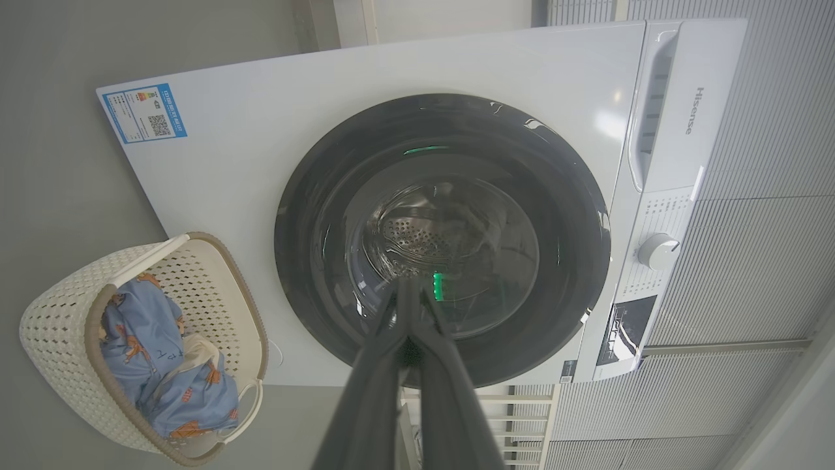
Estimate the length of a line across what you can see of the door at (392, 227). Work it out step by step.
Actual span ≈ 45.5 cm
Edge pixels: (278, 208), (602, 262)
Span in pixels = √((602 - 278)² + (262 - 208)²) = 328 px
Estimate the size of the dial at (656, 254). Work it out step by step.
Actual span ≈ 5.4 cm
Edge pixels: (650, 268), (667, 235)
Span in pixels = √((667 - 650)² + (268 - 235)²) = 37 px
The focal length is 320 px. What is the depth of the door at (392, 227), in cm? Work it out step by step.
Distance from the camera = focal length · actual span / span in pixels = 320 · 45.5 / 328 = 44.4 cm
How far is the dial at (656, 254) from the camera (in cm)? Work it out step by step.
Distance from the camera = focal length · actual span / span in pixels = 320 · 5.4 / 37 = 46.7 cm
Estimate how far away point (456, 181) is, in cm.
46.7
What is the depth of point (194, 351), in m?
0.48
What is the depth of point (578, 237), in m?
0.44
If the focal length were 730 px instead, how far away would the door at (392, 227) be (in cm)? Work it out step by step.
Distance from the camera = focal length · actual span / span in pixels = 730 · 45.5 / 328 = 101.3 cm
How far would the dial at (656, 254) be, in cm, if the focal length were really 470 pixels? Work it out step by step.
Distance from the camera = focal length · actual span / span in pixels = 470 · 5.4 / 37 = 68.6 cm
